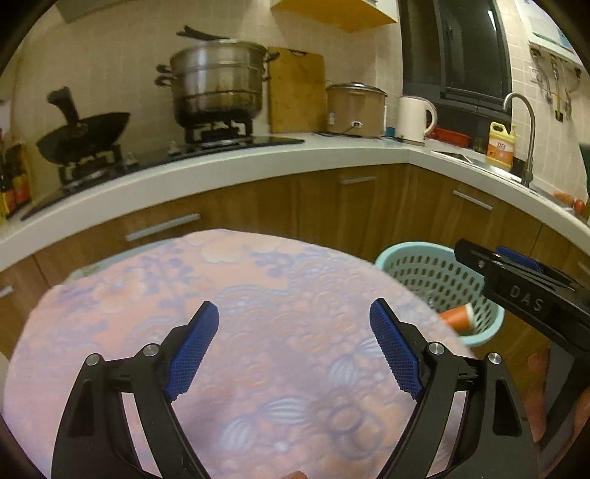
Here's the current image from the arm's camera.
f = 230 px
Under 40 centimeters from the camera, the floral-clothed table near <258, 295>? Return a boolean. True
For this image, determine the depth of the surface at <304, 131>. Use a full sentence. The camera sees the surface at <304, 131> at a depth of 100.9 centimeters.
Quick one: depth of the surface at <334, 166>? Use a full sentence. Measured from the camera, the surface at <334, 166> is 51.3 centimeters away.
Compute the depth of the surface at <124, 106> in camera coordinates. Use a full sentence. The distance between the lens and the surface at <124, 106> is 56.1 centimeters.
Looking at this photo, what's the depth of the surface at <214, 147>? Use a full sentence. Looking through the camera, the surface at <214, 147> is about 48.4 centimeters away.
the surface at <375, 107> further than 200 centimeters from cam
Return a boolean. False
